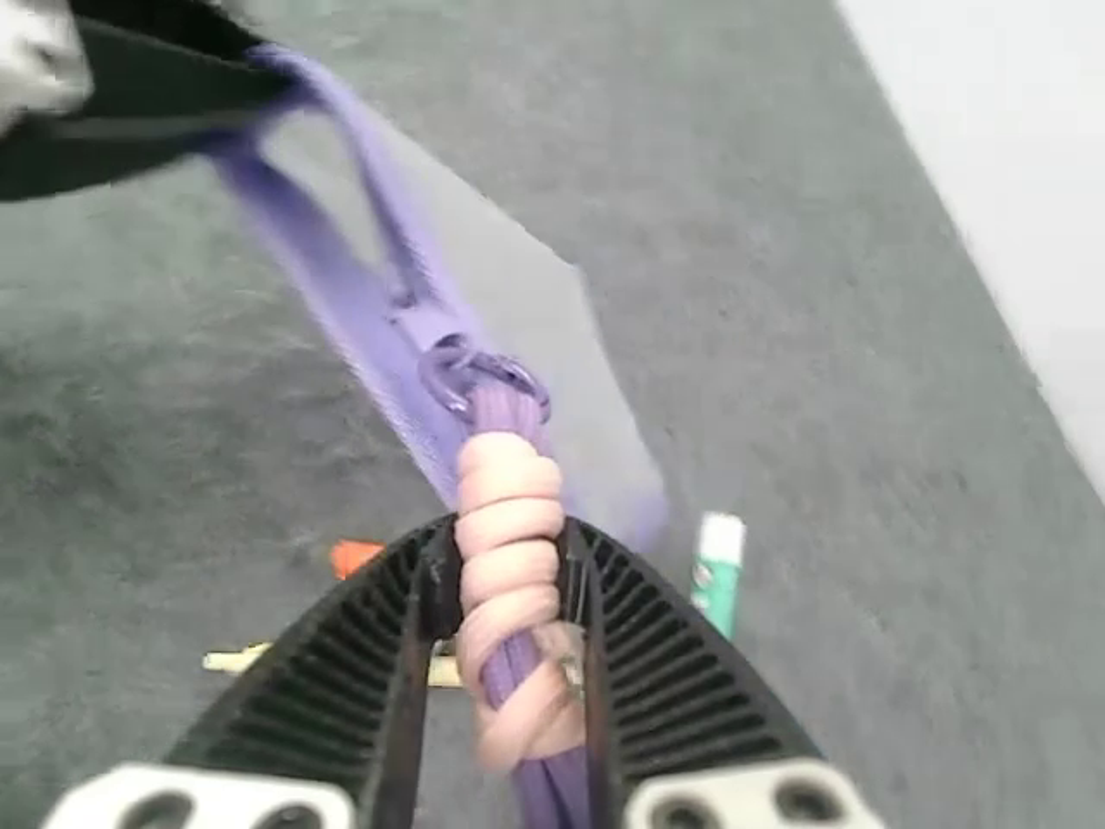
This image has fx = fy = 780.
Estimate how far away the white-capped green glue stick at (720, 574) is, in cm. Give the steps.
Real size ≈ 2.0 cm
Opposite edges: (693, 572), (739, 577)
Size in pixels = √((739 - 693)² + (577 - 572)²) = 46 px
Depth = focal length · real size / size in pixels = 780 · 2.0 / 46 = 33.9 cm
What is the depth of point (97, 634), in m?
0.26
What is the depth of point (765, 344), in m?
0.41
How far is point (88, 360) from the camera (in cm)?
28.4
